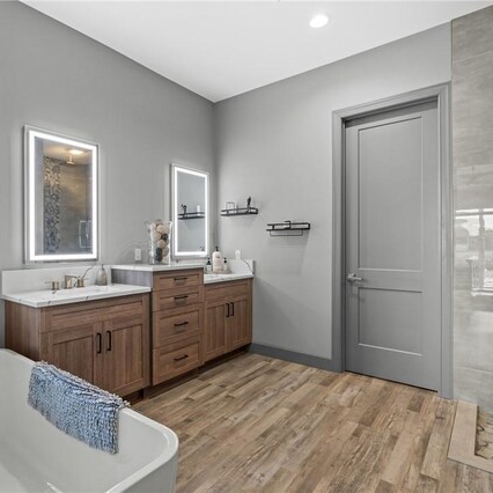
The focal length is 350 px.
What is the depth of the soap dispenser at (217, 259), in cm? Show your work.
Opposite edges: (216, 246), (219, 273)
Physical span: about 31.2 cm
Span in the image = sqrt((219 - 216)^2 + (273 - 246)^2) = 27 px
Depth = focal length * physical span / span in the image = 350 * 31.2 / 27 = 404.4 cm
